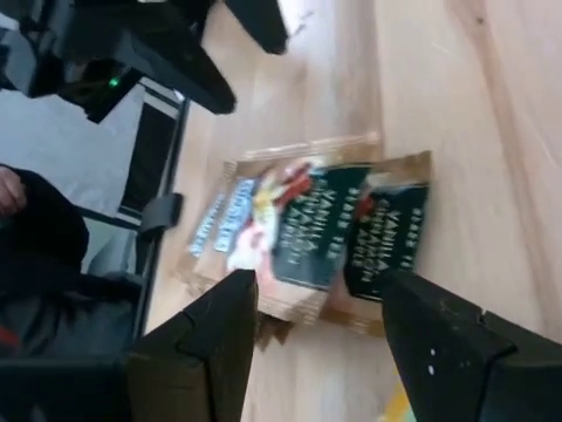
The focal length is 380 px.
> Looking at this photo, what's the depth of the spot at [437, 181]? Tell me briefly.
The z-distance from the camera to the spot at [437, 181] is 13.3 cm.
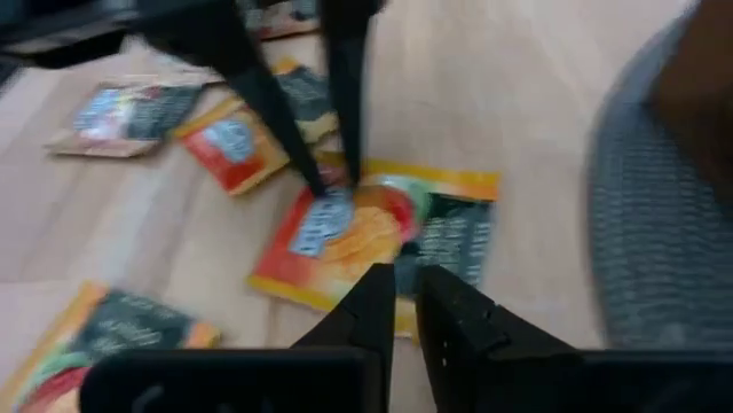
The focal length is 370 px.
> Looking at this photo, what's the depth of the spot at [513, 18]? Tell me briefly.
The z-distance from the camera to the spot at [513, 18] is 20.2 cm.
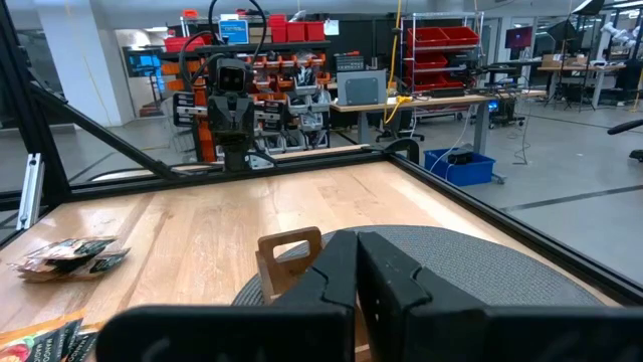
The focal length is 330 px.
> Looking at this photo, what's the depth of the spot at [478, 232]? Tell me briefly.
The z-distance from the camera to the spot at [478, 232] is 46.7 cm.
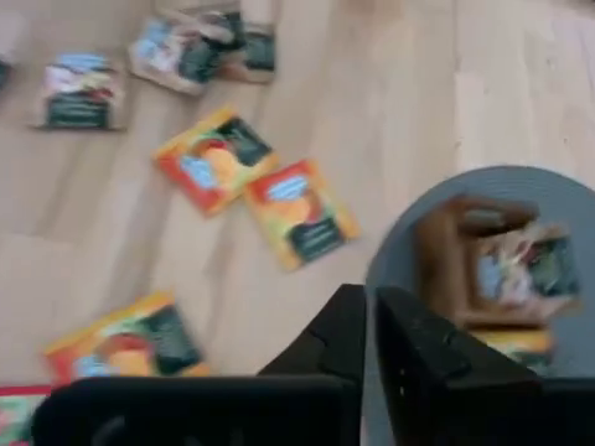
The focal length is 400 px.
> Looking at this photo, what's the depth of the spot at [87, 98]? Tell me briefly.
The z-distance from the camera to the spot at [87, 98] is 31.2 cm.
